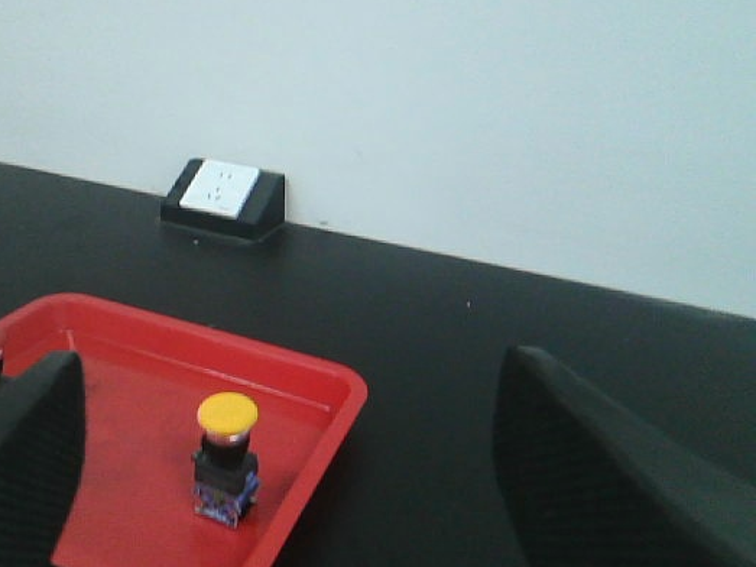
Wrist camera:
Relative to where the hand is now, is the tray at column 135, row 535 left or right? From what I can see, left.
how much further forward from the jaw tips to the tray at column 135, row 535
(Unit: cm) 25.5 cm more.
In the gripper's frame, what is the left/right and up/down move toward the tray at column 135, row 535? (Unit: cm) Move 9.7 cm to the left and 27.9 cm down.
